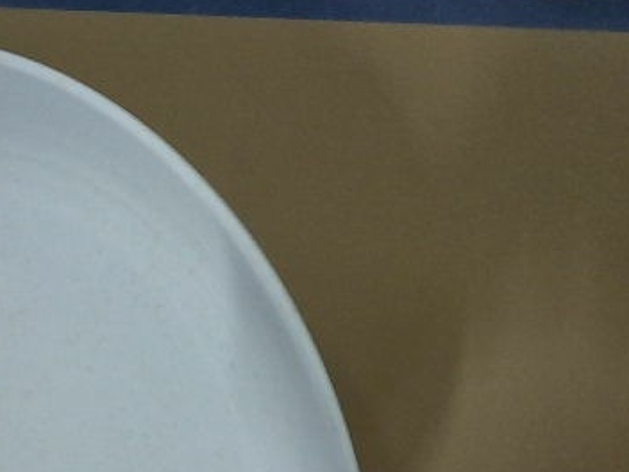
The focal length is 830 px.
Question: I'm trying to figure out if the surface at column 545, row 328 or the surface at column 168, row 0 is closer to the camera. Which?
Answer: the surface at column 545, row 328

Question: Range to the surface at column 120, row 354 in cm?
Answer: roughly 19.7cm

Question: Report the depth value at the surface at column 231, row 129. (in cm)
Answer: roughly 26.7cm

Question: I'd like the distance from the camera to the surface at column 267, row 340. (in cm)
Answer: roughly 18.1cm

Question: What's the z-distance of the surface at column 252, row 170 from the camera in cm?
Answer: roughly 26.4cm

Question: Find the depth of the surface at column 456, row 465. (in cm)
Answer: roughly 24.3cm

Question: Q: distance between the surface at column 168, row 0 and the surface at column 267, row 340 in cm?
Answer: roughly 14.3cm

